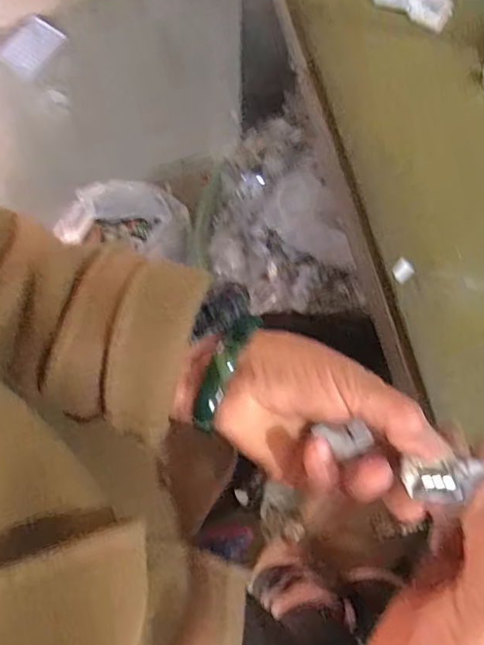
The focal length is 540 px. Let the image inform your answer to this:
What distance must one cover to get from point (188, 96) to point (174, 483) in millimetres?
1095

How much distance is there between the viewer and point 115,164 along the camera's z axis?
1347 millimetres

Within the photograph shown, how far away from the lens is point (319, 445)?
25.9cm

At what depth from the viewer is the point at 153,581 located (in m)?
0.316

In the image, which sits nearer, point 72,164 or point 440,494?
point 440,494

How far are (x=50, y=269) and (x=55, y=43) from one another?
111.5 centimetres

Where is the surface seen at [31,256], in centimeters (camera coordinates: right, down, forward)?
(-10.9, -3.4, 28.4)

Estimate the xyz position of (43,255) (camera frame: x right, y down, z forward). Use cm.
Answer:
(-10.3, -3.5, 28.6)

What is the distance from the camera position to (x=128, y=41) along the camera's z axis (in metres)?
1.218

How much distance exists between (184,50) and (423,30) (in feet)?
3.094

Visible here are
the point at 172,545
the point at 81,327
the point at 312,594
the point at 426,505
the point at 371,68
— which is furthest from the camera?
the point at 312,594

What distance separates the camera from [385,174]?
14.85 inches

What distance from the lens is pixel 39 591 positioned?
198mm

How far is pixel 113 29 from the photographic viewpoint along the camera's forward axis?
120.7 centimetres

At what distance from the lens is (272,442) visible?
284 millimetres

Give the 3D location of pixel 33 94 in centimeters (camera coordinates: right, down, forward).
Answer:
(-44.4, -48.6, 117.2)

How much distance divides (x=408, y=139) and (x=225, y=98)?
96.2cm

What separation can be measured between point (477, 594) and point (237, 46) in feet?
3.913

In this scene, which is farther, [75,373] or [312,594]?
[312,594]

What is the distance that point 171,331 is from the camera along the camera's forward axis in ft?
0.915

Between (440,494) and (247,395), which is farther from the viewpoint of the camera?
(247,395)

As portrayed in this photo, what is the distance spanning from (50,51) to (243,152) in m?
0.623

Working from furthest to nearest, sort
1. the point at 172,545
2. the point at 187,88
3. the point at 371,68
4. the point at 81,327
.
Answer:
the point at 187,88, the point at 371,68, the point at 172,545, the point at 81,327
